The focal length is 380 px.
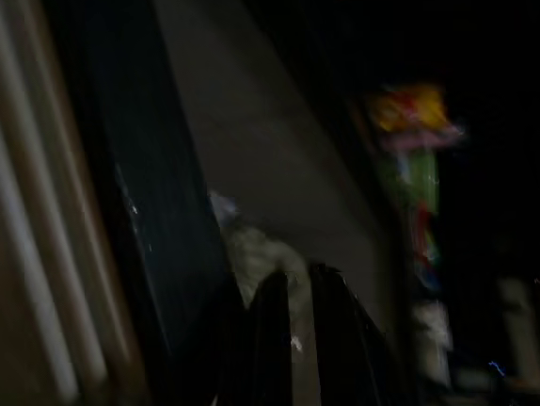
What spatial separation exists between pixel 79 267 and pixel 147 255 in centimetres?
1.3

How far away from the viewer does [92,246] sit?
0.230ft

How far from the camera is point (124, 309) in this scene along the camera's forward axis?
72 millimetres

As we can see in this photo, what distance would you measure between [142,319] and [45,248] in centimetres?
2.2

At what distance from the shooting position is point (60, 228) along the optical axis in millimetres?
70

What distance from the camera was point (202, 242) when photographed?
0.089m

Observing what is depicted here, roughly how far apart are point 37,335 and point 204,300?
0.032 meters

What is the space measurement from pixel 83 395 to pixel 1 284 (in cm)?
2.6

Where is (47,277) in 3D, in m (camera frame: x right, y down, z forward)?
(-0.041, 0.014, 0.071)

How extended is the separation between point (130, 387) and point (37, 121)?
0.052 metres

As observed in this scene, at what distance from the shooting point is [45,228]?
69 mm

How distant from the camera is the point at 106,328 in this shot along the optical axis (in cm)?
7.1

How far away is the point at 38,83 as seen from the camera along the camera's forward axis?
0.067 meters

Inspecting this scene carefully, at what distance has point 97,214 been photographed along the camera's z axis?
7.1cm

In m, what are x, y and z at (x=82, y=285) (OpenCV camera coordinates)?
(-0.035, 0.015, 0.071)

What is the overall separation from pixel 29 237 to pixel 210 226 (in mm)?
38

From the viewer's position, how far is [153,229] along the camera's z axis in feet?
0.245

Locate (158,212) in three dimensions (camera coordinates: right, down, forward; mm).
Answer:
(-23, 2, 77)
